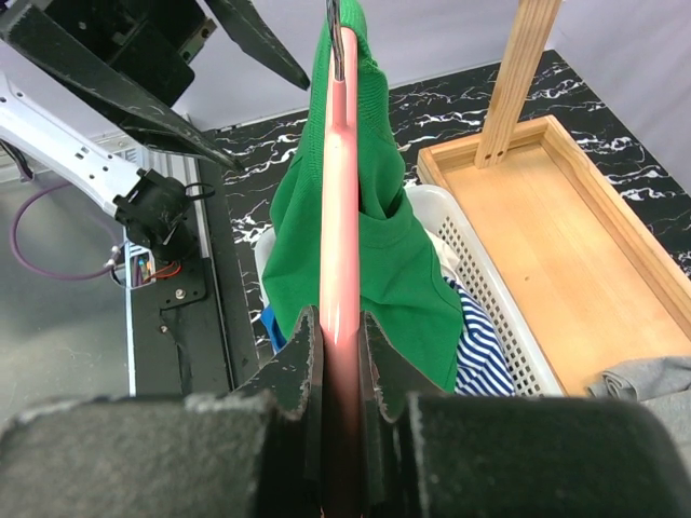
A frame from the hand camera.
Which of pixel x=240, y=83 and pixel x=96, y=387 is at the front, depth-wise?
pixel x=96, y=387
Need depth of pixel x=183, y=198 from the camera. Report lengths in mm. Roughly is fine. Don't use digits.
five hundred fifty-seven millimetres
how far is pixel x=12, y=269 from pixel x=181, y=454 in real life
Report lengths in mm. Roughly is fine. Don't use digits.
eight hundred eleven millimetres
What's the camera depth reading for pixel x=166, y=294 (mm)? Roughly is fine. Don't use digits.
six hundred eight millimetres
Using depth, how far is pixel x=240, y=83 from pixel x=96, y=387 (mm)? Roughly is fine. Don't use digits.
five hundred sixty-two millimetres
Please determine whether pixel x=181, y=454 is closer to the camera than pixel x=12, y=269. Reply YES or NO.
YES
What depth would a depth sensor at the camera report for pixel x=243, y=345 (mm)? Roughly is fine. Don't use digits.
five hundred seventy-six millimetres
